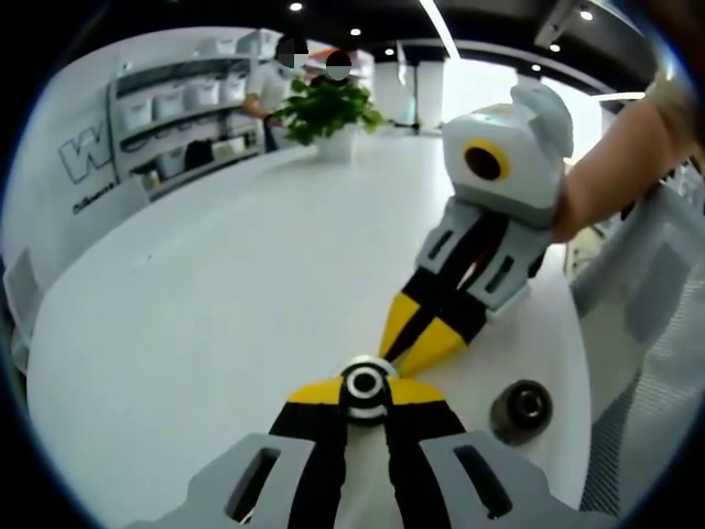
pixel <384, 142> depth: 44.3 inches
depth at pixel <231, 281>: 9.0 inches
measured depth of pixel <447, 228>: 5.9 inches
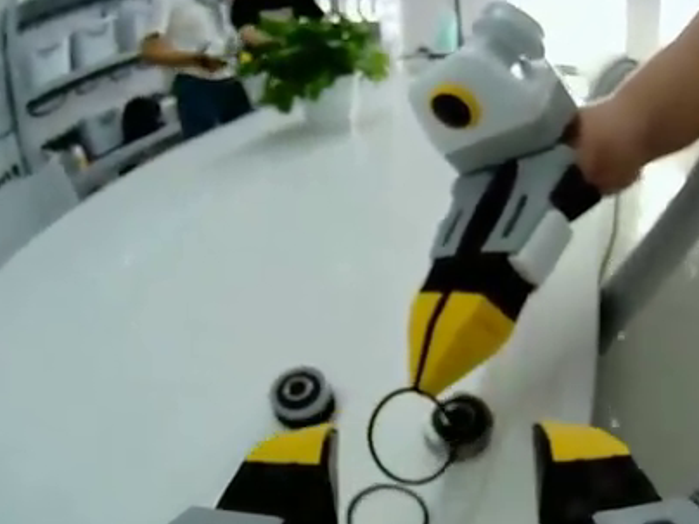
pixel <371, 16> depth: 139.9 inches
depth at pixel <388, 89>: 50.9 inches
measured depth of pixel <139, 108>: 71.5 inches
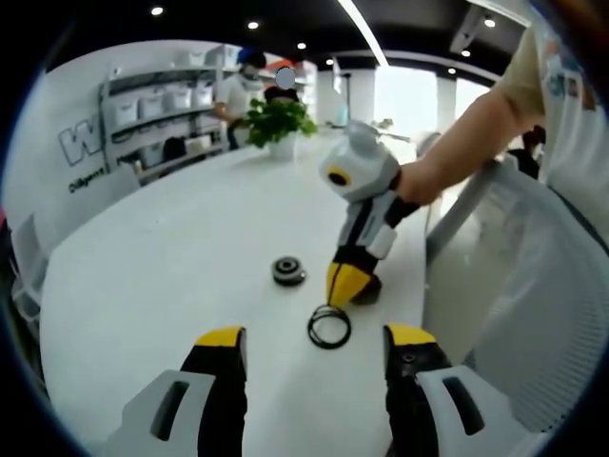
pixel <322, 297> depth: 9.3 inches
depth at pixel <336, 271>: 8.4 inches
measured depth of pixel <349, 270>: 7.5 inches
